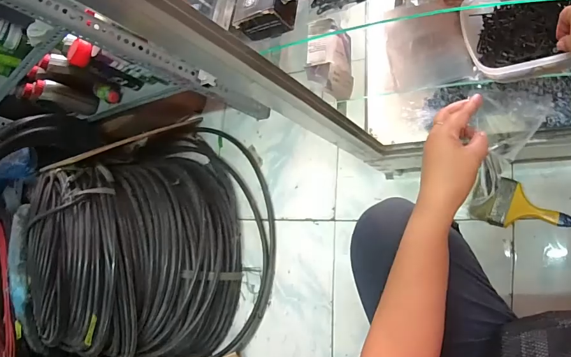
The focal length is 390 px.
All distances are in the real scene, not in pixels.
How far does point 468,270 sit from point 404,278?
0.356 ft

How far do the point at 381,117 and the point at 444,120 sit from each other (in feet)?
1.17

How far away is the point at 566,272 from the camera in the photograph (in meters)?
0.60

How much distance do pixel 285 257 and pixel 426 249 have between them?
26.59 inches

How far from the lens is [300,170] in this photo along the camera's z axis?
102.8 centimetres

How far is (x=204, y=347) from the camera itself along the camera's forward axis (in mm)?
1065

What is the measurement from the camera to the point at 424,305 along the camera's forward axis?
34.8cm

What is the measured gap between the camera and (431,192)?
360mm

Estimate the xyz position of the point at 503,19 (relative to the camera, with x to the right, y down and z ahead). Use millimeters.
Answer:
(272, -215, 426)

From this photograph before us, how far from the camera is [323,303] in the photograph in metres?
0.91

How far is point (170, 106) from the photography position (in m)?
1.25

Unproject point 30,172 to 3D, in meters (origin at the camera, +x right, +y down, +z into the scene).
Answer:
(-0.874, -0.028, 1.119)

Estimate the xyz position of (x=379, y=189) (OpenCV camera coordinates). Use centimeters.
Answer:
(21.2, 2.5, 87.3)

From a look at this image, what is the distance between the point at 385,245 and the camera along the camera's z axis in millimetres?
453

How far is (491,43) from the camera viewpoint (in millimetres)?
435
